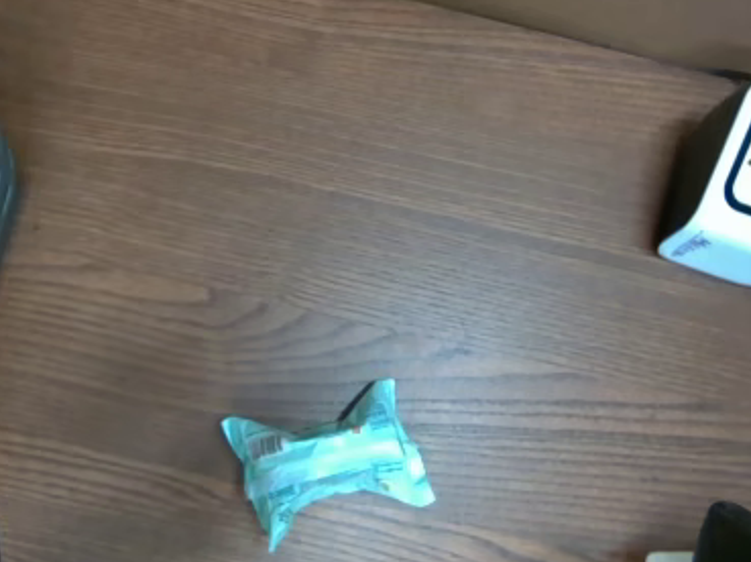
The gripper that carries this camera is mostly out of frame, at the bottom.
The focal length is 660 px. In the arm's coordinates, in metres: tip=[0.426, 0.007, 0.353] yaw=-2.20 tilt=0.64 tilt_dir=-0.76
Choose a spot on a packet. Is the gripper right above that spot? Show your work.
Packet: at (324, 461)
Where the gripper would land: (280, 449)
Gap right in the image ≈ 0.027 m
Gap up in the image ≈ -0.006 m
Image right, in the arm's axes = (cos(yaw), sin(yaw)) = (cos(-2.20), sin(-2.20)) = (-0.589, -0.808)
Image up, in the arm's axes = (-sin(yaw), cos(yaw)) = (0.808, -0.589)
Move = gap right × image right + gap up × image up = 0.027 × (-0.589, -0.808) + (-0.006) × (0.808, -0.589) = (-0.021, -0.018) m
Target = tip + move = (0.426, 0.007) + (-0.021, -0.018) = (0.405, -0.011) m
Length of the move = √((-0.021)² + (-0.018)²) = 0.028 m
Lined up (within 0.02 m)? 0.028 ≥ 0.02, so no
